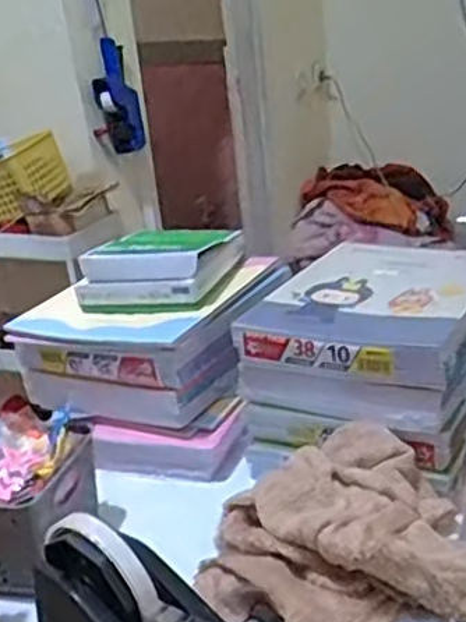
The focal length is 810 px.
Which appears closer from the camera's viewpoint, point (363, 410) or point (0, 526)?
point (0, 526)

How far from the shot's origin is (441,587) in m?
0.47

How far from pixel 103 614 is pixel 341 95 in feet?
7.44

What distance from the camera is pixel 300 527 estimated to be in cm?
48.2

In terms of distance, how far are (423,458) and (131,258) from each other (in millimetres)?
281

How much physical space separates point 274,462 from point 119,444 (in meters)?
0.14

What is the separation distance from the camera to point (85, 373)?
26.15 inches

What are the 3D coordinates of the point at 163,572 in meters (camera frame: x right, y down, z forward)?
(-0.039, 0.148, 0.449)

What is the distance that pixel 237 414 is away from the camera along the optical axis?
2.105ft

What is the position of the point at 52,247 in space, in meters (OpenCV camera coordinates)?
(-0.334, -0.115, 1.529)

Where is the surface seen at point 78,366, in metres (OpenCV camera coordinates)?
(-0.125, 0.046, 0.664)

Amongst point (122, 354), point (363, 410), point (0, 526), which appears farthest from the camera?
point (122, 354)

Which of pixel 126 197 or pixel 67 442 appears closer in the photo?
pixel 67 442

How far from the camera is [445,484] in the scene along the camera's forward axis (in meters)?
0.56

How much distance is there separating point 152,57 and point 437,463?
87.94 inches

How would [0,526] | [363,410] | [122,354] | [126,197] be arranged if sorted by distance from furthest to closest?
1. [126,197]
2. [122,354]
3. [363,410]
4. [0,526]

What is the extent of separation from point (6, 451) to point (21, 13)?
1.25 m

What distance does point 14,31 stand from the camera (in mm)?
1628

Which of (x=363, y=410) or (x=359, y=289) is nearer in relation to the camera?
(x=363, y=410)

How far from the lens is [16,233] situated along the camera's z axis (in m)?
1.54

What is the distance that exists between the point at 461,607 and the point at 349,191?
197.4 centimetres

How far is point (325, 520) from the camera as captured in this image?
0.47 m

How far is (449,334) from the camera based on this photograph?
1.771 feet
